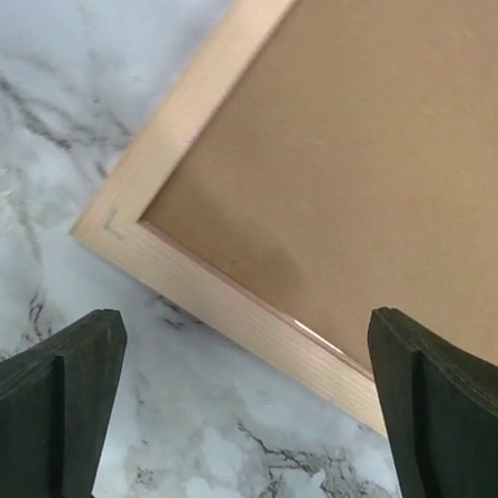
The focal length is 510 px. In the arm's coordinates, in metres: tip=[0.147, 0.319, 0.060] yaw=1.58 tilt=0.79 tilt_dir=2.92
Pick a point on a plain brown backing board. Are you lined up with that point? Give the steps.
Plain brown backing board: at (447, 145)
Spot straight below the gripper: (231, 302)
Offset right in the picture ~ 0.086 m
Offset up in the picture ~ 0.054 m
Picture right, in the arm's axes = (cos(yaw), sin(yaw)) = (cos(1.58), sin(1.58)) = (-0.009, 1.000)
Picture up, in the arm's axes = (-sin(yaw), cos(yaw)) = (-1.000, -0.009)
Move = offset right * picture right + offset up * picture up = 0.086 * (-0.009, 1.000) + 0.054 * (-1.000, -0.009) = (-0.055, 0.086) m
New position = tip + move = (0.147, 0.319) + (-0.055, 0.086) = (0.092, 0.405) m
Distance to move = sqrt((-0.055)**2 + 0.086**2) = 0.102 m
Lined up (within 0.02 m)? 0.102 >= 0.02, so no
